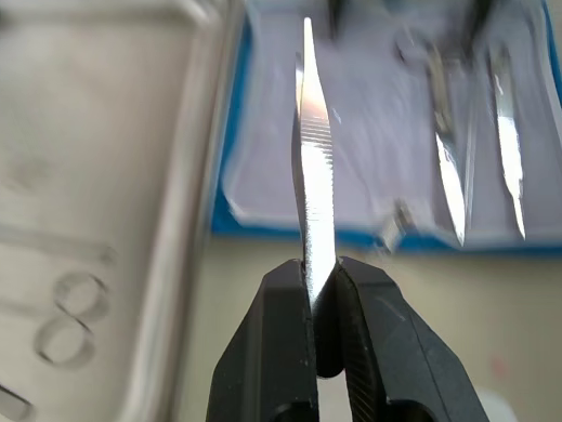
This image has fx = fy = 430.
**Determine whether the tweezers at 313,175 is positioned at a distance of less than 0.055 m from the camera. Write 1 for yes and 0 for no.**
0

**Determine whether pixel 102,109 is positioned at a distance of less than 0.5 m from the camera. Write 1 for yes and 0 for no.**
1

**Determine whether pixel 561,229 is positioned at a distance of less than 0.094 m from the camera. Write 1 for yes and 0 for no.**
0

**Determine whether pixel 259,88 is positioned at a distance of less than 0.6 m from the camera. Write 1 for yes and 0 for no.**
1

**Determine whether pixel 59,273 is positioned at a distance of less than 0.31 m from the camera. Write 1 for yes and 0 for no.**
1

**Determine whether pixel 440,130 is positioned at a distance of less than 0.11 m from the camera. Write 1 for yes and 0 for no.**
0

